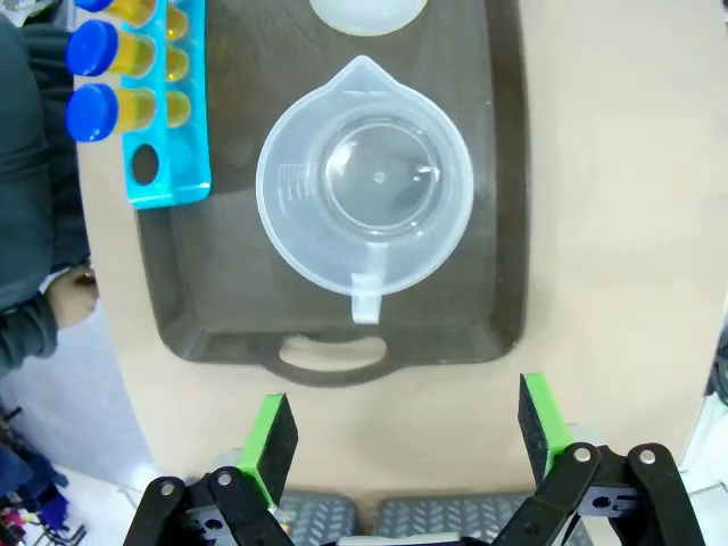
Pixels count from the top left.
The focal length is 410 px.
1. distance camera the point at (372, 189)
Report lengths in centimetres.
28.5 centimetres
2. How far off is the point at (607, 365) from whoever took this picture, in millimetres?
311 millimetres
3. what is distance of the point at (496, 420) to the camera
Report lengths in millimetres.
337 millimetres
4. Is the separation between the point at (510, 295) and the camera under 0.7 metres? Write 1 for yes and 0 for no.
1
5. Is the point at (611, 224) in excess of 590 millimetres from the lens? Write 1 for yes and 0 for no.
0
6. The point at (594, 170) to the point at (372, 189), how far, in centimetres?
16.6 centimetres
